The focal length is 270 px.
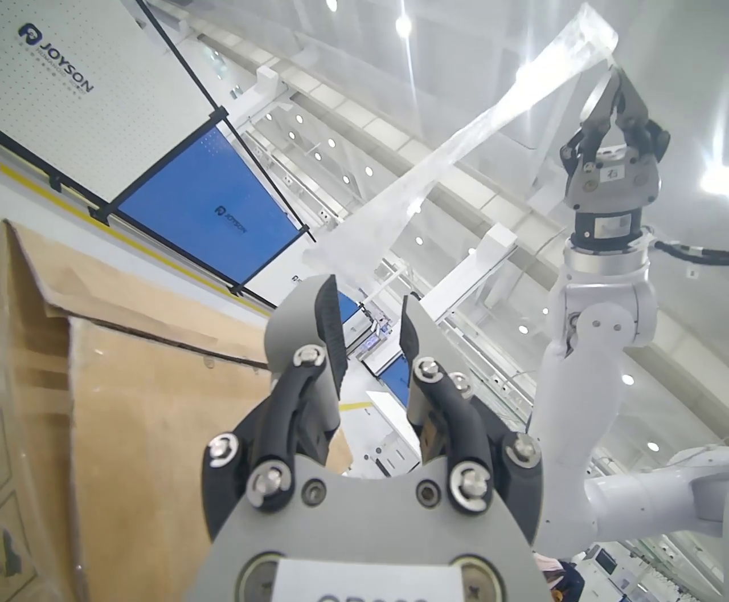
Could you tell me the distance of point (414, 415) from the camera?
0.09 metres

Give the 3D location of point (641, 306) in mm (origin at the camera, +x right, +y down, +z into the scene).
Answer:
(272, 6, 259)

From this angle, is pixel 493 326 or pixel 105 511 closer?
pixel 105 511

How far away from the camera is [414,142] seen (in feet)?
17.07

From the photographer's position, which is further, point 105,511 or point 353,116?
point 353,116

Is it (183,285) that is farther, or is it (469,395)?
(183,285)

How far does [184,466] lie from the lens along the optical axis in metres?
0.13

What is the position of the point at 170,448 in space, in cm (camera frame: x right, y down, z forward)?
(-10.0, 7.3, 12.9)

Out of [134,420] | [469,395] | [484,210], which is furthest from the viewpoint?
[484,210]

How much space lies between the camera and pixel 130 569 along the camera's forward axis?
0.09 metres

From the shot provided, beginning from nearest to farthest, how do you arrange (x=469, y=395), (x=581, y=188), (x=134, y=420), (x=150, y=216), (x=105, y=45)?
(x=469, y=395) < (x=134, y=420) < (x=581, y=188) < (x=105, y=45) < (x=150, y=216)

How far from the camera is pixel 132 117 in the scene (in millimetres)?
1547

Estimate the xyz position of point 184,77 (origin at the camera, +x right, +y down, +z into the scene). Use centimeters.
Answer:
(-116.2, -138.1, 157.4)

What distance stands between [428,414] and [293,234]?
10.356 feet

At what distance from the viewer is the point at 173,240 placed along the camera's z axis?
7.365ft

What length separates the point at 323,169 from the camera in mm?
6857

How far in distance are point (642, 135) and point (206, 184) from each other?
255.5 centimetres

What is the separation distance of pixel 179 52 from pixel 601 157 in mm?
2273

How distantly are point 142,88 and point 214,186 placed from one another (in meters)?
0.74

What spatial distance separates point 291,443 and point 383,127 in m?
6.33

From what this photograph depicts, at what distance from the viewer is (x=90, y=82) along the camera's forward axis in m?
1.32

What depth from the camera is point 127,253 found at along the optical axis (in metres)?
1.82

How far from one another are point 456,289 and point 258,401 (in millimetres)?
5218
